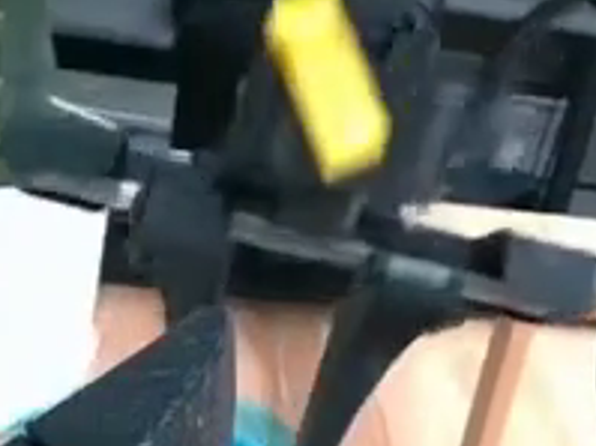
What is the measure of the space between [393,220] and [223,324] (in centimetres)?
18.7

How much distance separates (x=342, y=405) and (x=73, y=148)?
0.109 meters

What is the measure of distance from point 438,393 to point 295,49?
0.397m

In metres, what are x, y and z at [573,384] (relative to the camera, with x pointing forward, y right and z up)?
(0.623, 0.177, -0.103)

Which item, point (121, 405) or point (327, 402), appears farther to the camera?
point (327, 402)

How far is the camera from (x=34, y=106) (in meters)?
0.471

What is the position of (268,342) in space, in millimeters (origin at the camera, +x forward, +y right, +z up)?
(610, -18, -73)

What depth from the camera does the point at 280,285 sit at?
0.668 meters

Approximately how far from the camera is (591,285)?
28.7cm

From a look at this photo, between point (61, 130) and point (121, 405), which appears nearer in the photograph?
point (121, 405)

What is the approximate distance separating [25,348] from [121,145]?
0.777 ft

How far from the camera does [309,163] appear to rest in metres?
0.270

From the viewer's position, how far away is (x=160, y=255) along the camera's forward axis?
0.279 meters

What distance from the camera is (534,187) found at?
3010mm

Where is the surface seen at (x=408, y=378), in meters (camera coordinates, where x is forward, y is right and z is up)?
(0.602, 0.069, -0.095)

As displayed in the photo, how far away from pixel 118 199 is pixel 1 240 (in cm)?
17.8

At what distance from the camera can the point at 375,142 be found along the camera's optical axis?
23.3 centimetres

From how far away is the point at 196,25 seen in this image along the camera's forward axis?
93.8 cm

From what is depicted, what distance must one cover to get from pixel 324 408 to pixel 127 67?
71.9 cm

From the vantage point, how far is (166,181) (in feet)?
0.926
